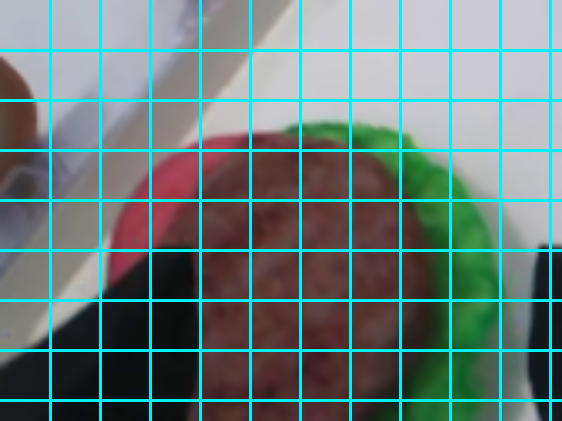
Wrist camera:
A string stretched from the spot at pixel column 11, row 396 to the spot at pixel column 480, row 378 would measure 15.9 centimeters.
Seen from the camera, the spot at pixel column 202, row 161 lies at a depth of 25.1 centimeters.
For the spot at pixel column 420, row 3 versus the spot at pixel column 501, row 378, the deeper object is the spot at pixel column 420, row 3.
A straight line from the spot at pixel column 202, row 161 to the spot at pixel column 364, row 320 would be 8.9 centimeters long.
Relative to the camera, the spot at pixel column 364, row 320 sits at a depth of 18.8 centimeters.
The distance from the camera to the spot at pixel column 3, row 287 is 31.3 centimeters.
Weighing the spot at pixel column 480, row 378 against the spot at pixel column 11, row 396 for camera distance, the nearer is the spot at pixel column 11, row 396.
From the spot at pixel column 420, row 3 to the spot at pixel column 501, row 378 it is 12.7 centimeters.
